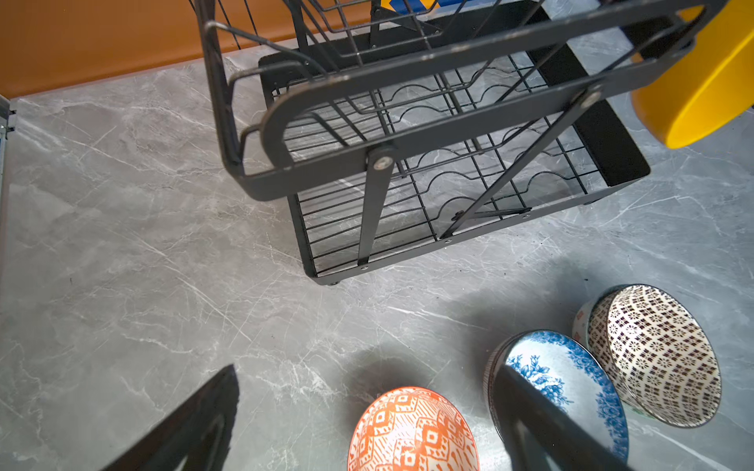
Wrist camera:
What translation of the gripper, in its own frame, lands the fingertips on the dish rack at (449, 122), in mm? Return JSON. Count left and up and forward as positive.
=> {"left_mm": -32, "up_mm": 77, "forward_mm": 44}
